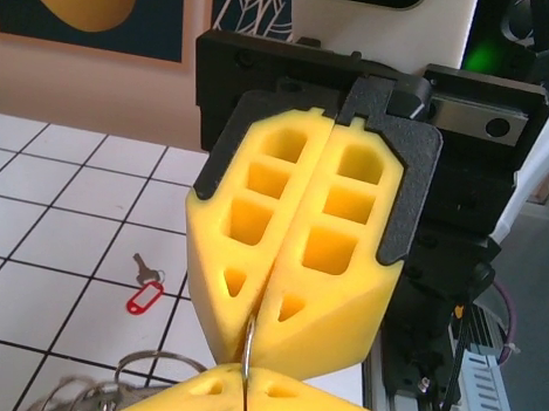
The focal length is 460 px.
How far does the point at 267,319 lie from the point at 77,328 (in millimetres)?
409

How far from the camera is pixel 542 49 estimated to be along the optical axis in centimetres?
23.1

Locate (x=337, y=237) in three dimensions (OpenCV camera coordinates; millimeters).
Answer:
(14, 7, 105)

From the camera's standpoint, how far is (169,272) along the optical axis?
1.702 feet

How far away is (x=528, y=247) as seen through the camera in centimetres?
66.4

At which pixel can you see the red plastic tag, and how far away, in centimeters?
(137, 306), 47.3 centimeters

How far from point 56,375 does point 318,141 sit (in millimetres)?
388

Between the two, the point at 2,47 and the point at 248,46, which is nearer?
the point at 248,46

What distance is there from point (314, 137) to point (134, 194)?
0.539 meters

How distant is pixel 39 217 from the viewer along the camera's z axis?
55.5cm

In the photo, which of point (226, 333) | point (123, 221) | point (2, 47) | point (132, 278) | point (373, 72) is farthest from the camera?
point (2, 47)

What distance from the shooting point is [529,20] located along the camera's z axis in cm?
23.7

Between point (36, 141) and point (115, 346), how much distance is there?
402 mm

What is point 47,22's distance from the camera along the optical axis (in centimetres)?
70.5

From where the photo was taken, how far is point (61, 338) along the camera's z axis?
0.428 meters

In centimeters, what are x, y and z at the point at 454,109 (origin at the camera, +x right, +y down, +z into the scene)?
(5.2, -2.8, 13.9)

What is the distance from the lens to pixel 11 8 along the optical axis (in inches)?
27.46

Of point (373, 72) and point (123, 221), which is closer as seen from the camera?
point (373, 72)
